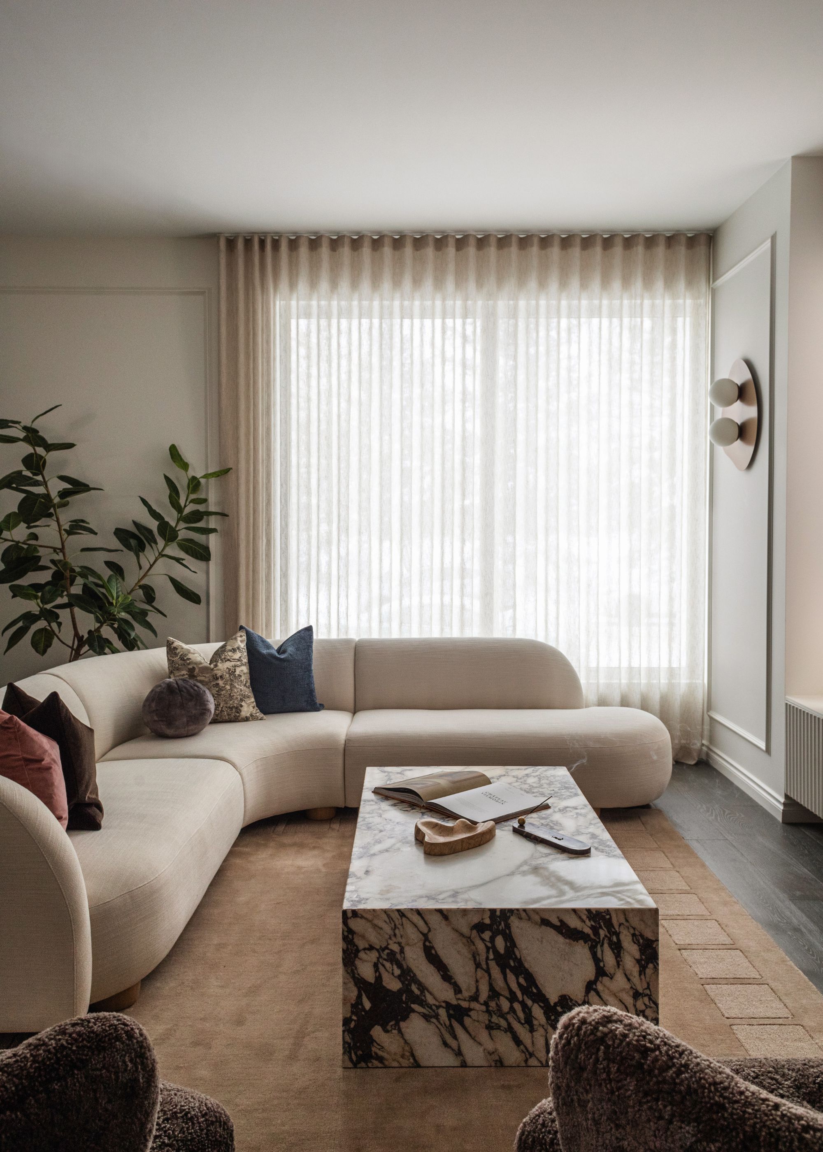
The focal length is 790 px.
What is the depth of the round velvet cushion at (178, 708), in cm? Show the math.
Opposite edges: (141, 708), (214, 708)
Physical span ~ 30.2 cm
Apparent span = 214 - 141 = 73 px
Depth = focal length * physical span / apparent span = 790 * 30.2 / 73 = 326.8 cm
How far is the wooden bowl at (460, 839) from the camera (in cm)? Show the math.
Opposite edges: (414, 835), (495, 836)
Physical span ~ 21.2 cm
Apparent span = sqrt((495 - 414)**2 + (836 - 835)**2) = 81 px
Depth = focal length * physical span / apparent span = 790 * 21.2 / 81 = 206.8 cm
